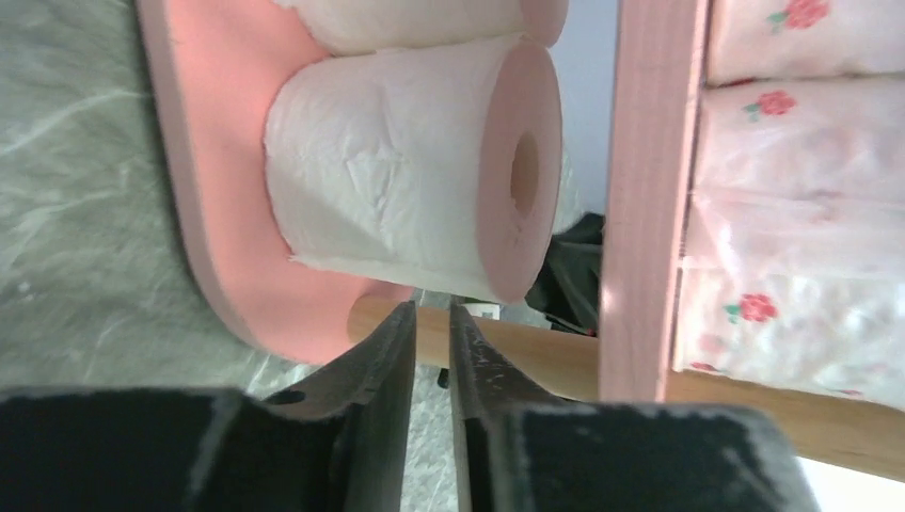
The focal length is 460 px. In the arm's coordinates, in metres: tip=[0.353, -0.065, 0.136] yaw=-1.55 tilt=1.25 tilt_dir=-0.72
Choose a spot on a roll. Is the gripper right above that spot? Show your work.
Roll: pixel (413, 136)
Going straight down, the gripper lands at: (230, 286)
Error right in the picture ≈ 0.018 m
Error up in the picture ≈ 0.060 m
Picture right, in the arm's axes = (cos(yaw), sin(yaw)) = (cos(-1.55), sin(-1.55)) = (0.021, -1.000)
Picture up, in the arm's axes = (-sin(yaw), cos(yaw)) = (1.000, 0.021)
Move = error right * picture right + error up * picture up = 0.018 * (0.021, -1.000) + 0.060 * (1.000, 0.021) = (0.060, -0.017) m
Target = tip + move = (0.353, -0.065) + (0.060, -0.017) = (0.413, -0.082) m
Distance to move = sqrt(0.060^2 + (-0.017)^2) = 0.062 m
Lined up (within 0.02 m)? 0.062 >= 0.02, so no
